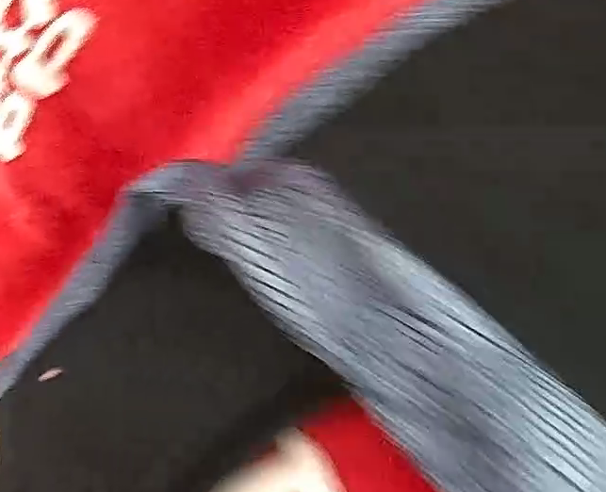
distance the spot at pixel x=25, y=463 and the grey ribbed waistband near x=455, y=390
My estimate is 44.1 centimetres.
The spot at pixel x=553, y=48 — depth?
The camera is 21.6 centimetres from the spot at pixel x=553, y=48.
